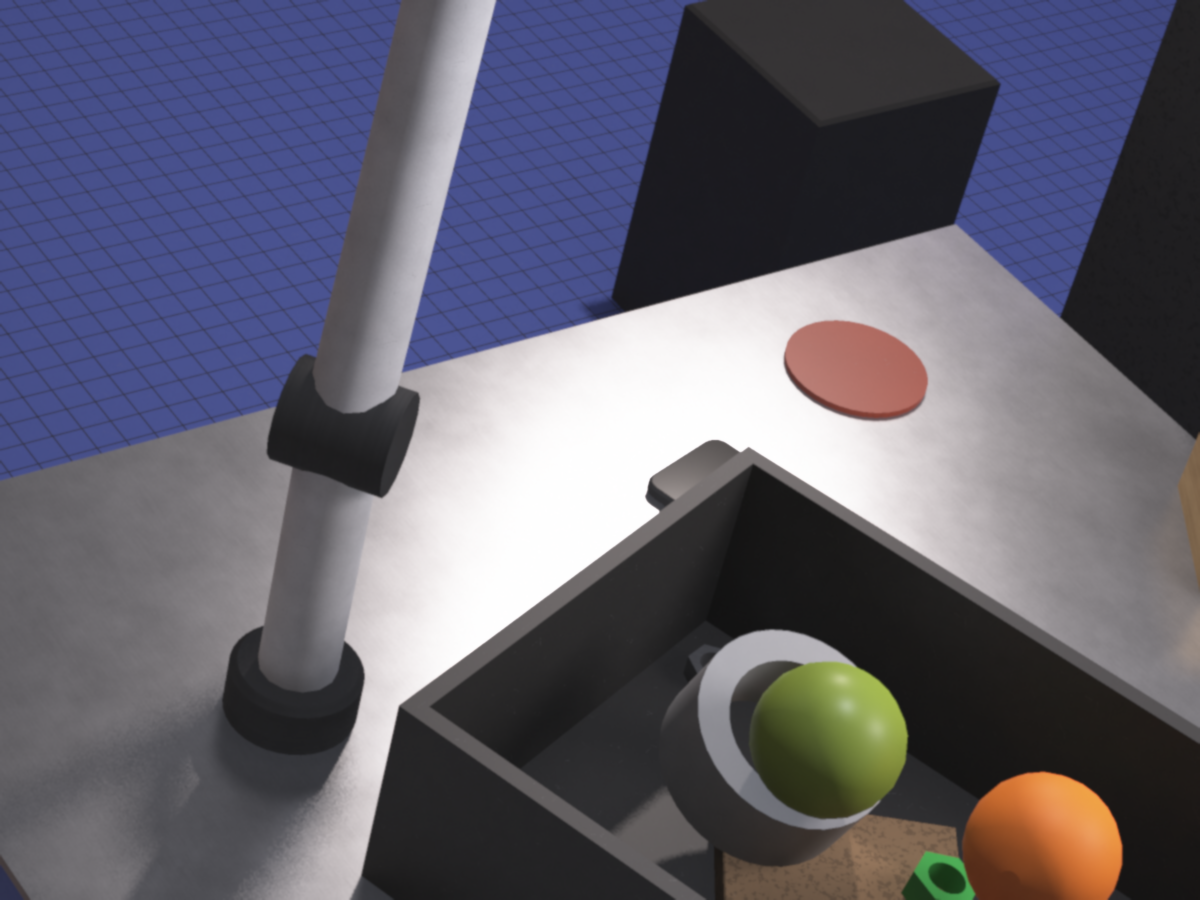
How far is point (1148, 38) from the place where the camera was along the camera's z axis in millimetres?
4043

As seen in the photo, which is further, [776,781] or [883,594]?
[883,594]

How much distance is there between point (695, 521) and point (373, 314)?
267mm

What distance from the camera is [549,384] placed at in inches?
74.86

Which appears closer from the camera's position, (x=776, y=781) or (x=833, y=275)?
(x=776, y=781)

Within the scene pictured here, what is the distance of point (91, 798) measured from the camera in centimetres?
156.7

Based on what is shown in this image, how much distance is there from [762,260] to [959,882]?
1.594m

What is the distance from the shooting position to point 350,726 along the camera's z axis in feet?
5.337

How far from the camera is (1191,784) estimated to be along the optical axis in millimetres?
1598

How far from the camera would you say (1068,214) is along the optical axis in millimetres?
3680

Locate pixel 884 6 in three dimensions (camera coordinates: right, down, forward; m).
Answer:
(0.291, -0.454, 3.202)

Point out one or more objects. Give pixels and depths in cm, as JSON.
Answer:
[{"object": "coaster", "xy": [855, 369], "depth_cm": 196.9}]

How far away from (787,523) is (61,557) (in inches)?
15.53

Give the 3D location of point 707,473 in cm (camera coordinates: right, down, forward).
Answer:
(6.4, 1.4, 185.2)

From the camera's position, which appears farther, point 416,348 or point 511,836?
point 416,348

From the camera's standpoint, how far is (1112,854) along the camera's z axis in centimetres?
149.0

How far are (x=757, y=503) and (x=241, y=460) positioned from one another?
0.306 meters

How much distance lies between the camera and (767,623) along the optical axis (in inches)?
68.13
